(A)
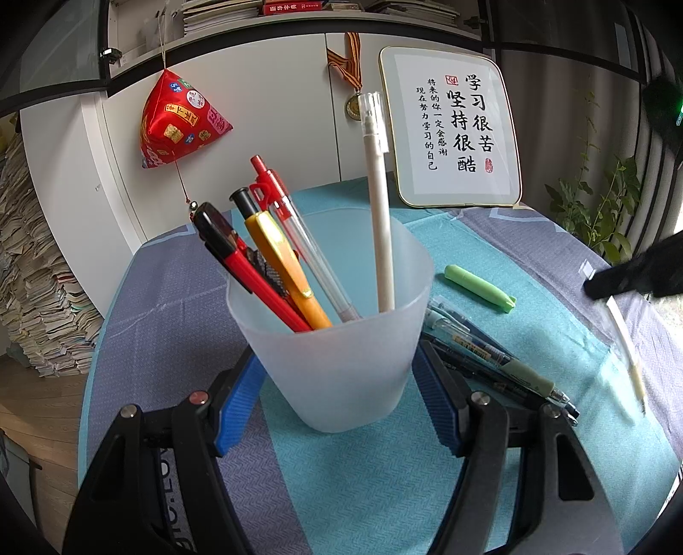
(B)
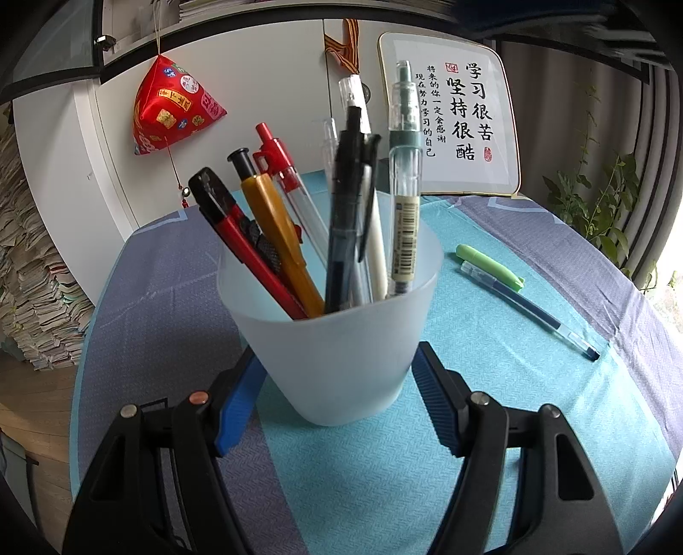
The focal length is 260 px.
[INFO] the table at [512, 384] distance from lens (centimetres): 12.8
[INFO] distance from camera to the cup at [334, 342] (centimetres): 7.0
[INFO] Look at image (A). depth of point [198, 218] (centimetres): 7.3
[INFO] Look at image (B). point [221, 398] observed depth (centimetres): 7.4
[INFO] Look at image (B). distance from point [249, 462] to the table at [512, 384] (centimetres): 15.9
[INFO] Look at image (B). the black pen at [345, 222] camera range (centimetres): 8.7
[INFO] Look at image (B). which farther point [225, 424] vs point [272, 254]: point [272, 254]
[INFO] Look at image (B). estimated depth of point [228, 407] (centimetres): 7.1
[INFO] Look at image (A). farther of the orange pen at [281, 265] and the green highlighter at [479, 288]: green highlighter
